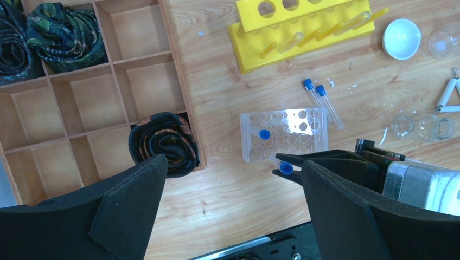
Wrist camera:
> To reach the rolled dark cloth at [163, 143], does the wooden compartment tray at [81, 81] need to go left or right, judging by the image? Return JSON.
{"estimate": "right"}
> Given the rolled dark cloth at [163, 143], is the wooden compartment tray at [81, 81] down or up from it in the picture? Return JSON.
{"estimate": "up"}
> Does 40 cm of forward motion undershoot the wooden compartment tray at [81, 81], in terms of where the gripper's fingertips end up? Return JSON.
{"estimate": false}
